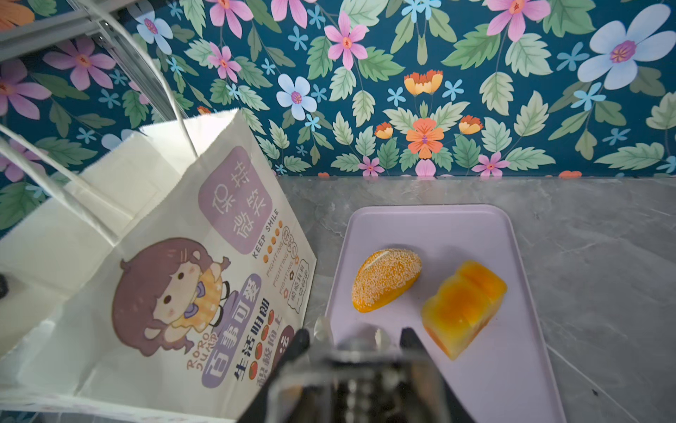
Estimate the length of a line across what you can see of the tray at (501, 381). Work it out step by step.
True size ≈ 27.0 cm
Edges: (327, 317), (536, 313)
Size in the image = √((536 - 327)² + (317 - 313)²) = 209 px
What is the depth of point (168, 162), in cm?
25.7
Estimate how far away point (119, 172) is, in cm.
22.2
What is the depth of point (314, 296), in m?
0.378
